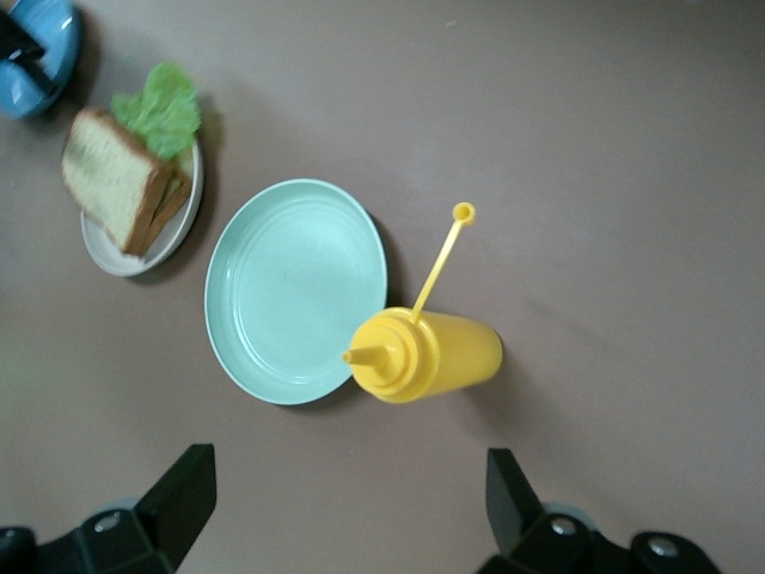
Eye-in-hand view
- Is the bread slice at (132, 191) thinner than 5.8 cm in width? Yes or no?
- No
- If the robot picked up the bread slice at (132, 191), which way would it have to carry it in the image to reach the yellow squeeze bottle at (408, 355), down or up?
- Down
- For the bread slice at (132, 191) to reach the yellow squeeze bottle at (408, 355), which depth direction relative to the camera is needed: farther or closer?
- Closer
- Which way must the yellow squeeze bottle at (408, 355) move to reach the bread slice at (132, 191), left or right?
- Left
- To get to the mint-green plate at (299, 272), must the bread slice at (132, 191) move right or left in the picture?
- Right
